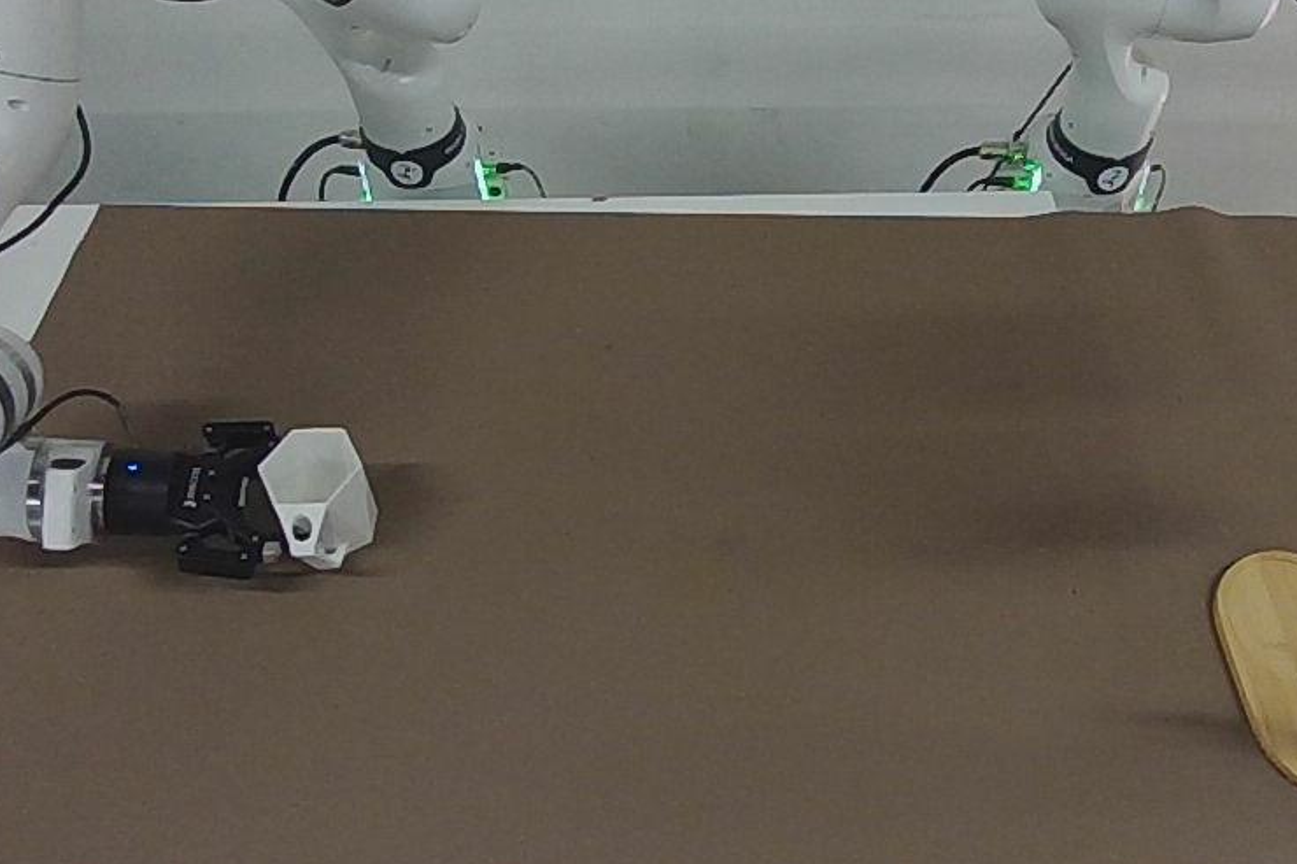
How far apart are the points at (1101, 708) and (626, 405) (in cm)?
52.3
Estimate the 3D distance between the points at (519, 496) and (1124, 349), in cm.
63.9
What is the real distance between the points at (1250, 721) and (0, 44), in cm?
107.0
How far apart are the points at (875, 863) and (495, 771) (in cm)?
30.9
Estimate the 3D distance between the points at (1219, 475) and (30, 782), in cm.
106.9
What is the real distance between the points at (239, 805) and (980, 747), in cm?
59.4
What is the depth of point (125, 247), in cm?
120.2
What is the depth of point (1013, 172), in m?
1.419
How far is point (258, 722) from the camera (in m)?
0.887
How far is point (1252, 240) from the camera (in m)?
1.230
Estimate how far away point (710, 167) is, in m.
1.994
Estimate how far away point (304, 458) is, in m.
0.952
